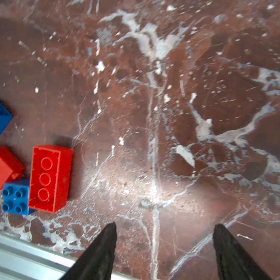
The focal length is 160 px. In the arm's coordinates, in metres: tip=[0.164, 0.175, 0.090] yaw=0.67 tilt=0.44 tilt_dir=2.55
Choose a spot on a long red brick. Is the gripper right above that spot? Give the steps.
Long red brick: pixel (51, 178)
Where the gripper would land: (171, 184)
Gap right in the picture ≈ -0.128 m
Gap up in the picture ≈ 0.009 m
Picture right, in the arm's axes = (cos(yaw), sin(yaw)) = (cos(0.67), sin(0.67)) = (0.784, 0.621)
Picture up, in the arm's axes = (-sin(yaw), cos(yaw)) = (-0.621, 0.784)
Move = gap right × picture right + gap up × picture up = -0.128 × (0.784, 0.621) + 0.009 × (-0.621, 0.784) = (-0.106, -0.072) m
New position = tip + move = (0.164, 0.175) + (-0.106, -0.072) = (0.058, 0.103) m
Distance to move = √((-0.106)² + (-0.072)²) = 0.128 m
Lined up (within 0.02 m)? 0.128 ≥ 0.02, so no
